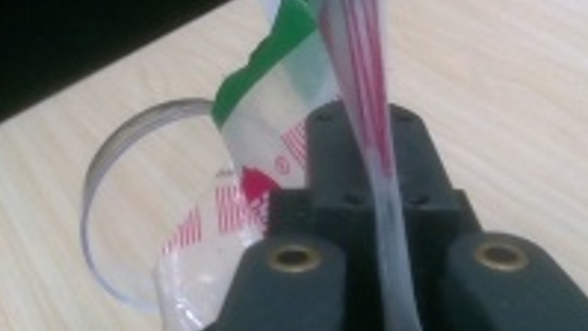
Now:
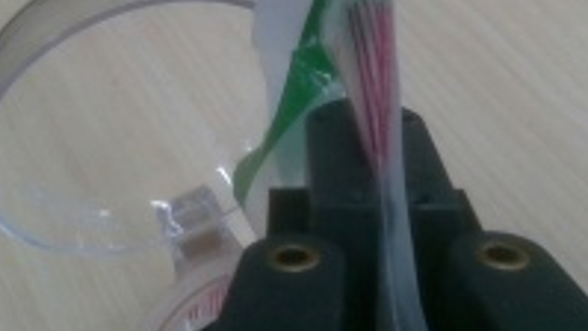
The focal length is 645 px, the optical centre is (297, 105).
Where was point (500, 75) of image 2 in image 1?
[485, 189]
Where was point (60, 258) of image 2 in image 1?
out of view
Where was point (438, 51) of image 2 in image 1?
hidden
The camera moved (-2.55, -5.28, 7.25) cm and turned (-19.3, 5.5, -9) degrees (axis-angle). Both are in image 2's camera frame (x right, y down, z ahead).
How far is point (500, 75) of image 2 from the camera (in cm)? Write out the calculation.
In image 1: (485, 189)
Lens distortion: small
Without the rotation = (485, 189) rotated by (19.3, -5.5, 9) degrees = (422, -6)
Disparity in y = -6 − 75 = -81 px
Pixels from centre = -6 − 105 = -111 px
Depth = (focal length × move down − pixels from centre × move ahead) / disparity = (645 × (-5.28) − (-111) × 7.25) / (-81) = (-3405.6 − (-804.75)) / (-81) = -2600.85 / (-81) = 32.1 cm
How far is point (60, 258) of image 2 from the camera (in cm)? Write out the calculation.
In image 1: out of view, so can't triangulate
Depth by eye ≈ 27.7 cm
